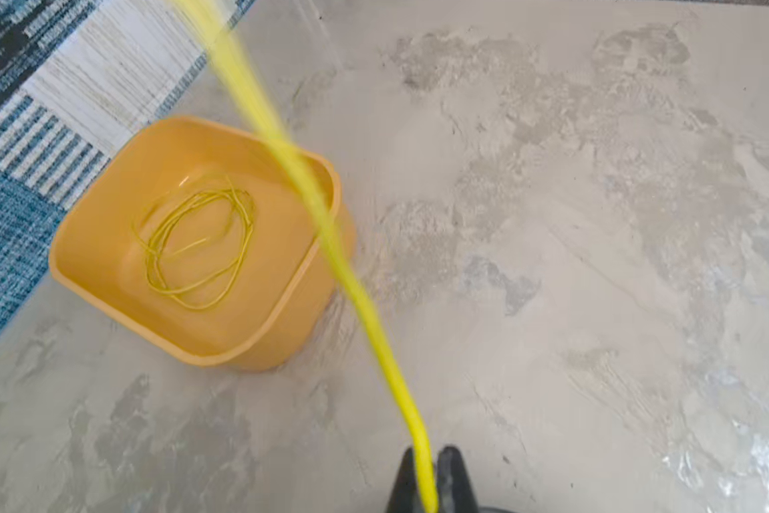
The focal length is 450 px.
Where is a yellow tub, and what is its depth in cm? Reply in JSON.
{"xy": [238, 353], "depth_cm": 28.6}
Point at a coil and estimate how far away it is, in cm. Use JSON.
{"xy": [188, 249], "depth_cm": 42.3}
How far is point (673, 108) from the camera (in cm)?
37.8
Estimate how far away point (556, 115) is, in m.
0.403
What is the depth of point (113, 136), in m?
0.523
